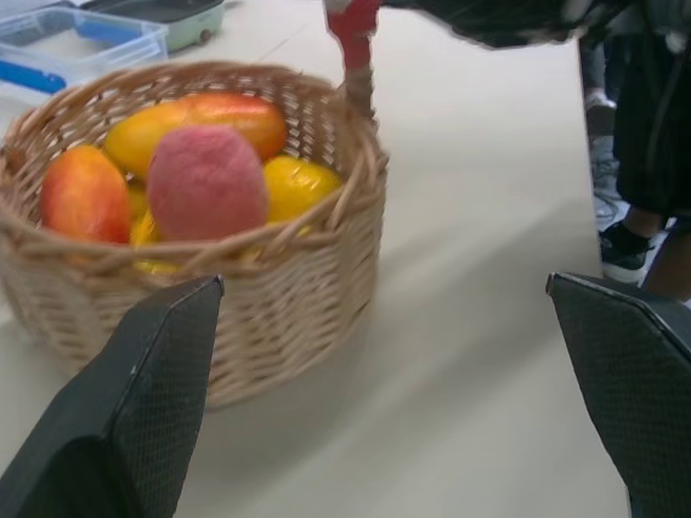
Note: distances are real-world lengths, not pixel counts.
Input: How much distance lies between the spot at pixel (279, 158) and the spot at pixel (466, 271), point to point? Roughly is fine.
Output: The distance is about 14 centimetres.
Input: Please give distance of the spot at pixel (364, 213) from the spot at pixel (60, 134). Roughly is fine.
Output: They're about 18 centimetres apart.
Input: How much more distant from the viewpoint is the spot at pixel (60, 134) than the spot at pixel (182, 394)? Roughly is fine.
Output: The spot at pixel (60, 134) sits 18 centimetres further back.
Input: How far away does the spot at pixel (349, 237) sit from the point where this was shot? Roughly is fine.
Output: Maybe 20 centimetres.
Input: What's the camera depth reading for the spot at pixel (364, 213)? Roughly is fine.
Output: That's 20 centimetres.
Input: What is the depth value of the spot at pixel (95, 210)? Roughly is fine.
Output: Around 22 centimetres.
